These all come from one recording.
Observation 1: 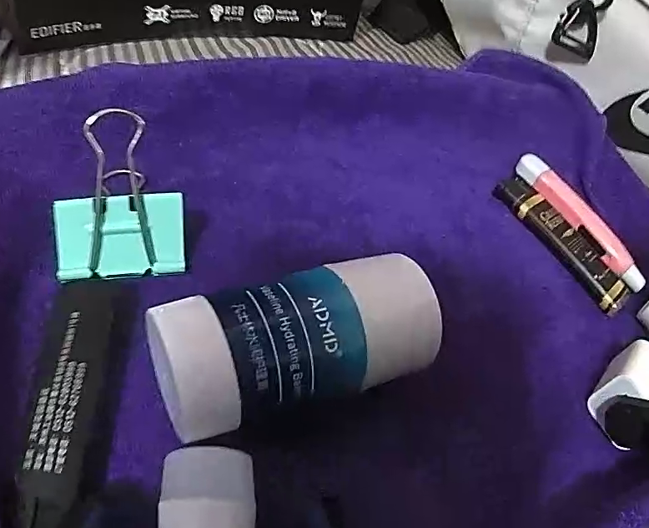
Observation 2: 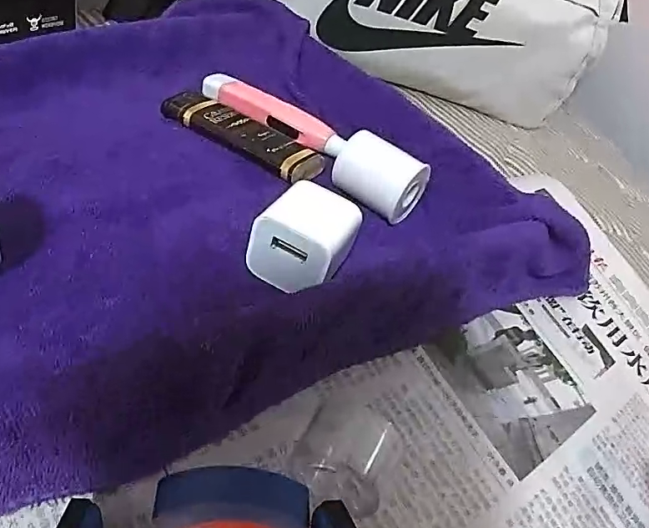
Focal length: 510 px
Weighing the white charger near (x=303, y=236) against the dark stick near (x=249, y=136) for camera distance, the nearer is the white charger.
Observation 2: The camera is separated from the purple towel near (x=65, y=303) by 14.4 cm.
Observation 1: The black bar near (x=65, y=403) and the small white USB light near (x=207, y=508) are 4.9 cm apart.
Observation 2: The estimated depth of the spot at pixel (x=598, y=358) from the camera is 20.8 cm.
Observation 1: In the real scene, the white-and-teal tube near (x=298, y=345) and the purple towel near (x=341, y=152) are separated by 12.8 cm, point to point.
